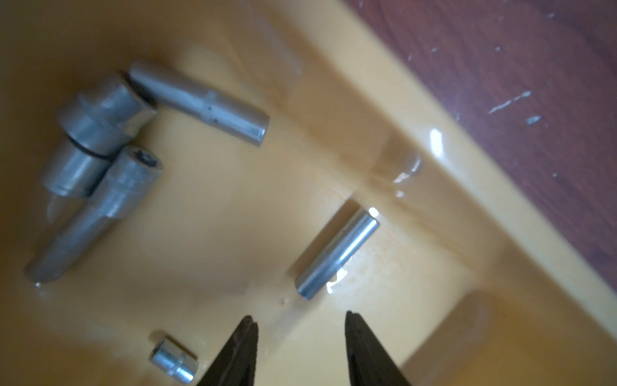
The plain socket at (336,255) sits 10.3 cm from the camera.
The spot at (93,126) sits 7.2 cm from the camera.
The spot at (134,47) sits 8.0 cm from the camera.
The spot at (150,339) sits 11.8 cm from the camera.
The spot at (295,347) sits 12.8 cm from the camera.
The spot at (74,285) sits 10.3 cm from the camera.
